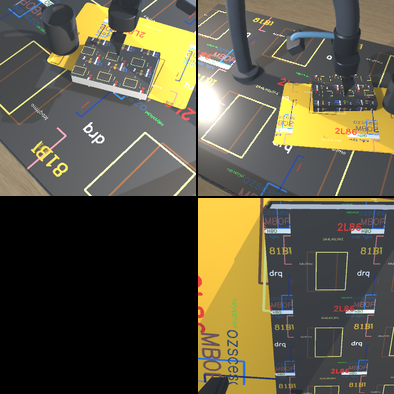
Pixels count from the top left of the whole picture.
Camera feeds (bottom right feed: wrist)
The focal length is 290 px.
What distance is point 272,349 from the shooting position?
26.3cm

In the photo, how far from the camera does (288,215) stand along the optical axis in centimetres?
17.9

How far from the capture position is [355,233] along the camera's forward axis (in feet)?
0.599

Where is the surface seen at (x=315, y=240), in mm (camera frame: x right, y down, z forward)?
(12, -36, 186)

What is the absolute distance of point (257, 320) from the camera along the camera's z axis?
0.817ft

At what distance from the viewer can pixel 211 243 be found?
21.8 cm

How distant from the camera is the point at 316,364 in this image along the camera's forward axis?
0.768 feet

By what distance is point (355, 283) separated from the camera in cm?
19.9

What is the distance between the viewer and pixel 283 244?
0.615 ft

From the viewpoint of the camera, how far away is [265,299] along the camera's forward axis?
239 mm
